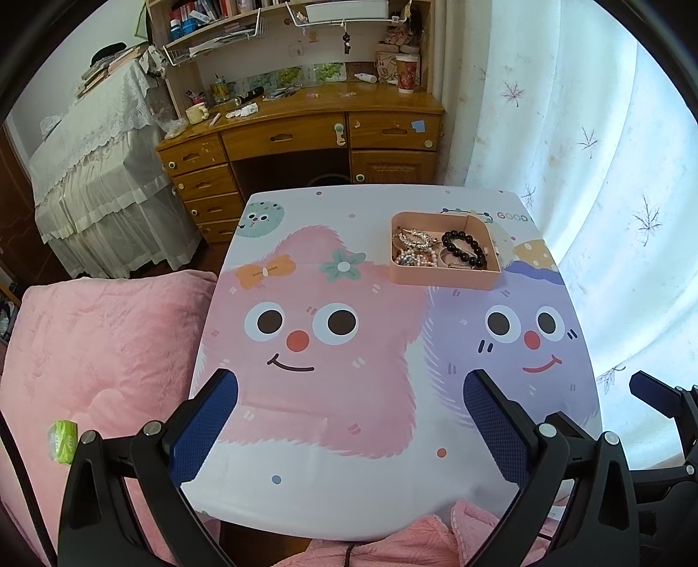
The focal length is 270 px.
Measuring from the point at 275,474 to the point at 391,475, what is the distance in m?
0.150

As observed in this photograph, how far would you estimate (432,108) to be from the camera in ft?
2.425

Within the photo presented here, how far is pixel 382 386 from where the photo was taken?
34.3 centimetres

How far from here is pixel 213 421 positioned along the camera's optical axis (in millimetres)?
87

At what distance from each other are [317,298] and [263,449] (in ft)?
0.797

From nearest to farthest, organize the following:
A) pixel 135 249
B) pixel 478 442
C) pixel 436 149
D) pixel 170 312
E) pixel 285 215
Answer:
pixel 478 442
pixel 285 215
pixel 170 312
pixel 436 149
pixel 135 249

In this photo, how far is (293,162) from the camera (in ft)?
4.200

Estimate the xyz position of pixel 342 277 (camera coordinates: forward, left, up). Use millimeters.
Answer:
(444, 8, 31)

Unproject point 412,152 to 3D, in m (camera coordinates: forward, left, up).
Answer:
(0.894, -0.247, 0.545)

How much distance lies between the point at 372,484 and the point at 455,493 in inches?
4.29

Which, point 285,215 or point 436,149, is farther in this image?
point 436,149

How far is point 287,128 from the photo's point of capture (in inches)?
32.53

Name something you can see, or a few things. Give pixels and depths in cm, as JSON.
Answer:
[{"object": "table", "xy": [349, 493], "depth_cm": 26.8}]

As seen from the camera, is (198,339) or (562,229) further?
(198,339)

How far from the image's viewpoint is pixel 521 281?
0.414 m

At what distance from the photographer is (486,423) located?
88 mm

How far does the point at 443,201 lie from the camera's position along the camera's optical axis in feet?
1.765

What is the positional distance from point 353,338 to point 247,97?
1.235 meters
